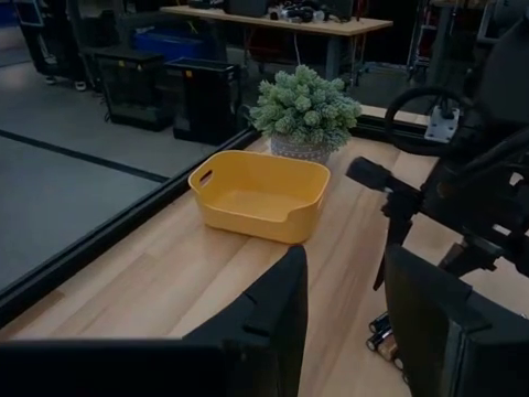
Pulled directly away from the camera, would the plant lead the way ahead of the black-and-copper Duracell battery seen at <379, 323>?
Yes
If the camera were focused on the plant, would switching to the black-and-copper Duracell battery seen at <379, 323> mean focusing farther away?
No
